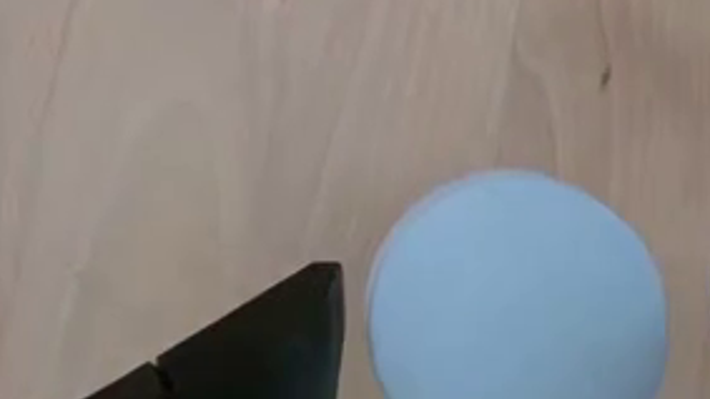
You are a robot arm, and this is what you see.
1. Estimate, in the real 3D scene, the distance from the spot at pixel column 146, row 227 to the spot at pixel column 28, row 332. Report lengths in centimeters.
3.3
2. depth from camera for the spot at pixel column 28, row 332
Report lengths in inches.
7.2
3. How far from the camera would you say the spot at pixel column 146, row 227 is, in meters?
0.181
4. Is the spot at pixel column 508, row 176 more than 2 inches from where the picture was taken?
Yes
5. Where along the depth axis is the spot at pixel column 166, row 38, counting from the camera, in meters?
0.182
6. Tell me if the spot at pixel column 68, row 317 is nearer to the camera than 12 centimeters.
No
